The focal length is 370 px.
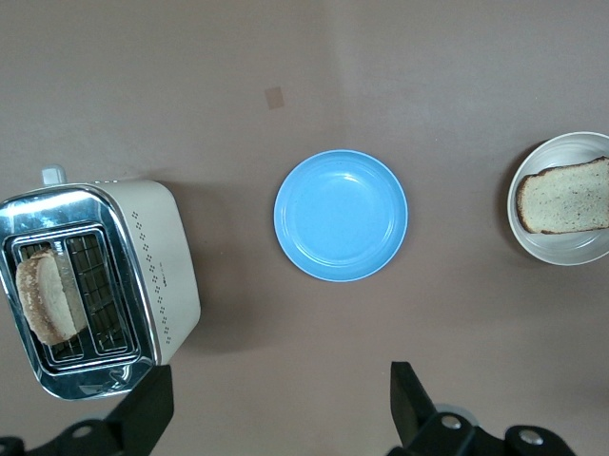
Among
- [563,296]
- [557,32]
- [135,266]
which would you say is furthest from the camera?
[563,296]

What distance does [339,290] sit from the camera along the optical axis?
0.595 meters

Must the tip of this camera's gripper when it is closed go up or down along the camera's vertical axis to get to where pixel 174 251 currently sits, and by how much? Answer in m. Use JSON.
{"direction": "up", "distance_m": 0.035}

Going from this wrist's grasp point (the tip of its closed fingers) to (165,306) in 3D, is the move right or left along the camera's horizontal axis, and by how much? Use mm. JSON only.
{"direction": "left", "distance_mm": 166}

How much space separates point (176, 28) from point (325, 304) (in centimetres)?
47.3

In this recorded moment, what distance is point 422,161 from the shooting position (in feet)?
1.835

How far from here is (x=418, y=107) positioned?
0.546m

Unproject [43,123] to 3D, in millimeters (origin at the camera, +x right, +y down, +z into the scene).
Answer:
(-402, -165, 556)

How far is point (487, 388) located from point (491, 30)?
1.855 feet

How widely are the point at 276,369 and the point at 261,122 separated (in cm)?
40.3

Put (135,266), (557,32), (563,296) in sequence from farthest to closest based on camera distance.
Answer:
1. (563,296)
2. (557,32)
3. (135,266)

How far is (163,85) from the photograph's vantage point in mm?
544

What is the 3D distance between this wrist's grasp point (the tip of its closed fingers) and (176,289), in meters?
0.372

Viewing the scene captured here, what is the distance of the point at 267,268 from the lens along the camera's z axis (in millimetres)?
590

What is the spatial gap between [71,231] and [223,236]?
0.730 feet

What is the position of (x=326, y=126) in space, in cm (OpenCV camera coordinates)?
(2.9, -15.8, 55.2)

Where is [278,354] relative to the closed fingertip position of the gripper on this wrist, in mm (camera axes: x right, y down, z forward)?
(-38, 143, 451)

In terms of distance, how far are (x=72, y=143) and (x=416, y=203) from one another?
21.11 inches

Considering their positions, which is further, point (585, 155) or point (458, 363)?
point (458, 363)

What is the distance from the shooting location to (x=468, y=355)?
0.611m

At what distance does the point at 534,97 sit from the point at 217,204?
0.502 metres

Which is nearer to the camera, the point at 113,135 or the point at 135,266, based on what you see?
the point at 135,266

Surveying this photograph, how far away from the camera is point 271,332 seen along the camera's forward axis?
60.9 centimetres

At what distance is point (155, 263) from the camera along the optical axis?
450 mm

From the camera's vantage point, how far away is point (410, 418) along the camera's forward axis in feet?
0.392

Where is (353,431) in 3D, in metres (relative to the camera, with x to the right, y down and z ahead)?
(0.080, 0.349, 0.638)
